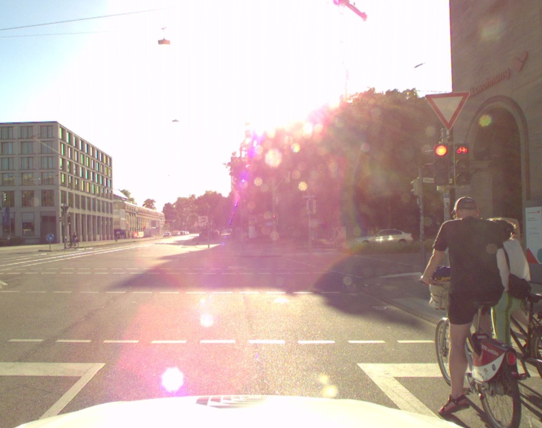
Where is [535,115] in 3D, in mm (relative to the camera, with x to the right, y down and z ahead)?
(6286, -2344, 11430)

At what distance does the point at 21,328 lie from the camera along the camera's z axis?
666 centimetres

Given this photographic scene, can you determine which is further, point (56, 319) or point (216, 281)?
point (216, 281)

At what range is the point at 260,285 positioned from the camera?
1268cm

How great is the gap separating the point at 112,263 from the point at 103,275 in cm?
601

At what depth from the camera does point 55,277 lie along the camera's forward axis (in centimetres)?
1439

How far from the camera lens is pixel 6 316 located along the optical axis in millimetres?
7588

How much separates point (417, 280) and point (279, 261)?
56.9 feet

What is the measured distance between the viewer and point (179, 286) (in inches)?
488

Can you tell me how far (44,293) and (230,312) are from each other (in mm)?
5523

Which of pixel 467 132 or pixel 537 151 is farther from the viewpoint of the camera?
pixel 467 132

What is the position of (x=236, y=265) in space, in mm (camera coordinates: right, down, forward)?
(-1694, 2309, 19789)

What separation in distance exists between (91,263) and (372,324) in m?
16.7

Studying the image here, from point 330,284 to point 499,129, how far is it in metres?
7.32

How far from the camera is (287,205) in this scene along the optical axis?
45317 millimetres

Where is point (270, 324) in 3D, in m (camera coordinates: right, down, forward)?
(-0.06, 1.84, 7.35)

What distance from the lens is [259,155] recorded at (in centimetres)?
5091

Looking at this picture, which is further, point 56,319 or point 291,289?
point 291,289

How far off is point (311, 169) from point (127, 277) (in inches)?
1227

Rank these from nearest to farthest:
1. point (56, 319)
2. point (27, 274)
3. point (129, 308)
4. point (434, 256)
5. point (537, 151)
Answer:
point (434, 256), point (56, 319), point (129, 308), point (537, 151), point (27, 274)

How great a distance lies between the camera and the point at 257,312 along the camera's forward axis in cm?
843

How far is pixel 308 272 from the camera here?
16.5 meters

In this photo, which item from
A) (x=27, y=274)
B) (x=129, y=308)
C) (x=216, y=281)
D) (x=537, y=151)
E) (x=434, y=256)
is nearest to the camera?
(x=434, y=256)
